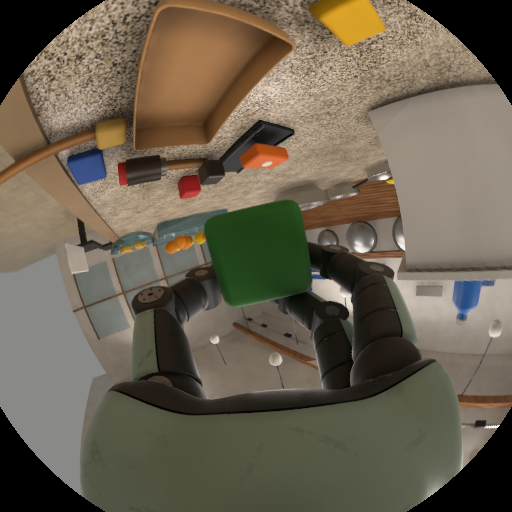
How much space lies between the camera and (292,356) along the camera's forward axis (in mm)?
3233

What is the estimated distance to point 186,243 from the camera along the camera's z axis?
1312 millimetres

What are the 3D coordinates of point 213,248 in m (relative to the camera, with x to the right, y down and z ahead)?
(-0.024, -0.004, 0.100)

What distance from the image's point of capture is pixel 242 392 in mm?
2733

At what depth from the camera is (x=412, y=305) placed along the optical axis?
7.258ft

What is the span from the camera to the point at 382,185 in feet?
7.106

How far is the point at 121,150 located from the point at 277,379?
3806 millimetres

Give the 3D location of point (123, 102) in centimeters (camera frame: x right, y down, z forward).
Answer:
(-17.3, -20.1, 12.4)

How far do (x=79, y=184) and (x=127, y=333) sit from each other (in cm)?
483.2

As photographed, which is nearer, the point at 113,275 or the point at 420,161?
the point at 420,161

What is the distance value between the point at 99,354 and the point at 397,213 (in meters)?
7.048

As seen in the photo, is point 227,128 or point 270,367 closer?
point 227,128

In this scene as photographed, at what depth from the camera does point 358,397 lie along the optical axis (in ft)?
0.081

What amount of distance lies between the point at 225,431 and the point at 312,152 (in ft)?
2.171

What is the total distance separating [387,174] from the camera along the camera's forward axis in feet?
3.036

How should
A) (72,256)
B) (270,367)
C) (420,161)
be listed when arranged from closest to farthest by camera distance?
(420,161), (72,256), (270,367)

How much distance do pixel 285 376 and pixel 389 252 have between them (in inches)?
115.78

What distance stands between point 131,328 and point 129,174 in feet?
15.899

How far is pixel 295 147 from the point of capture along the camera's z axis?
0.461m

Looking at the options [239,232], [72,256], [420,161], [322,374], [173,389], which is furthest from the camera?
[72,256]

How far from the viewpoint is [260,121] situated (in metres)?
0.285

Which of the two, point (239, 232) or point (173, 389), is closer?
point (173, 389)

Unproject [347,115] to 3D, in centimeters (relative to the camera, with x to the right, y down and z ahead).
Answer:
(21.1, -32.4, 28.4)
